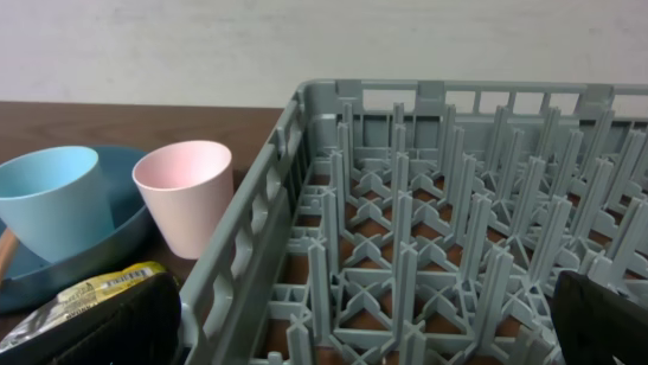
Operator: The dark-blue plate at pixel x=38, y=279, relative to the gripper: left side or right side?
Robot: left
Operator: Please estimate how far the dark-blue plate lies ahead of the gripper tips along its pointing axis. Report lengths in centimeters. Just the number.
Robot: 13.1
